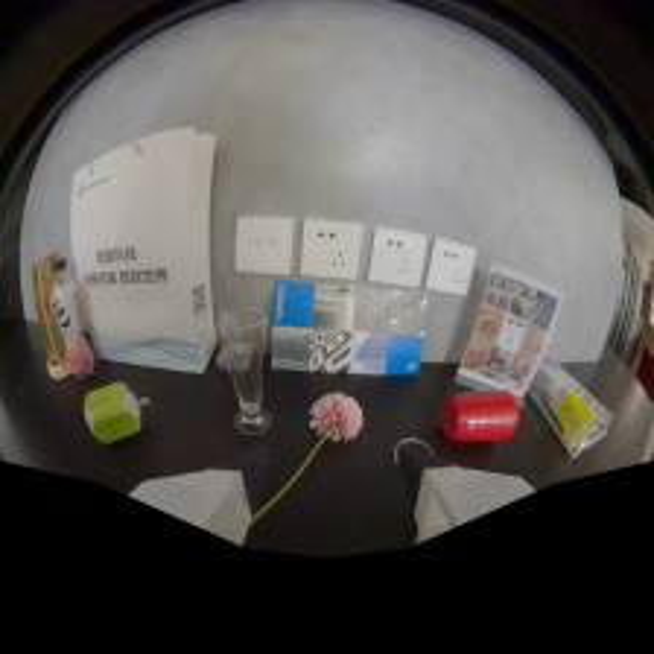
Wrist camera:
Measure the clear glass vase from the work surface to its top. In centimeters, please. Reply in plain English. The clear glass vase stands 14.0 centimeters high.
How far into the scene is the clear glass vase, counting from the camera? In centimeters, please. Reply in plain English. The camera sees the clear glass vase at a depth of 21.8 centimeters.
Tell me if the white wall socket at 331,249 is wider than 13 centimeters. No
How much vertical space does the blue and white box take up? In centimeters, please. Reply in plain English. As it sits, the blue and white box is 12.6 centimeters tall.
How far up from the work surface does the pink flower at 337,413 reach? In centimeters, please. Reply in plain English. The pink flower at 337,413 stands 4.0 centimeters high.
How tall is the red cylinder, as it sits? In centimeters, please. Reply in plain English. As it sits, the red cylinder is 7.1 centimeters tall.
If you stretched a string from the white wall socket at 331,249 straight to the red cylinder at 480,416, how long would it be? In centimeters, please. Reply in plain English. The segment joining the white wall socket at 331,249 and the red cylinder at 480,416 has a length of 30.7 centimeters.
